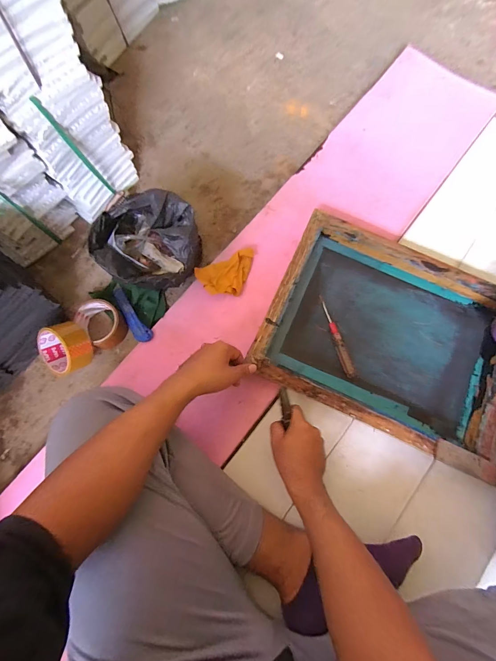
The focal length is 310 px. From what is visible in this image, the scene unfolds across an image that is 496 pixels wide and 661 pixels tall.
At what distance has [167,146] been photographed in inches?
28.37

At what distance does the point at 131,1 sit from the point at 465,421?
3.802 feet

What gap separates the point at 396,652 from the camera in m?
0.291

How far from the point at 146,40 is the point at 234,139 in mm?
360

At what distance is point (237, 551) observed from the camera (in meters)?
0.459

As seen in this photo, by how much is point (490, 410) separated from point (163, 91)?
98.5 centimetres

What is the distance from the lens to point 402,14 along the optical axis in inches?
31.59

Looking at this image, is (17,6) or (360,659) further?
(17,6)

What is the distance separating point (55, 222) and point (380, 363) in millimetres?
712

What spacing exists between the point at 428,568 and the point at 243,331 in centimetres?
50.8

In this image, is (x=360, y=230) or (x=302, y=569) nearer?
(x=302, y=569)

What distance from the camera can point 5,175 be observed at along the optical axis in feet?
1.624

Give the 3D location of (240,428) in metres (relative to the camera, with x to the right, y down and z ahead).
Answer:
(-0.014, 0.181, 0.572)

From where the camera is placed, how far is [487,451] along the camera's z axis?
0.534 m

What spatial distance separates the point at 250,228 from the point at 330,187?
20.1cm

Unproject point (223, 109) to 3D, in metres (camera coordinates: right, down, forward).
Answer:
(-0.059, -0.533, 0.745)

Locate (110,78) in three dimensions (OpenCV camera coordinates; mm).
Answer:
(-331, -609, 746)

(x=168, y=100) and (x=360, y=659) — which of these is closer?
(x=360, y=659)

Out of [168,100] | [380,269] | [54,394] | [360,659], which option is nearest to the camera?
[360,659]

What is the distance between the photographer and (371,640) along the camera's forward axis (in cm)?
30.5

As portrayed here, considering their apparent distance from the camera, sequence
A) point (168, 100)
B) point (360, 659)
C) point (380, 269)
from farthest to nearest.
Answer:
point (168, 100), point (380, 269), point (360, 659)

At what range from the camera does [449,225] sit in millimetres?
665

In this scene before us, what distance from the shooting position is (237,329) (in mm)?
606
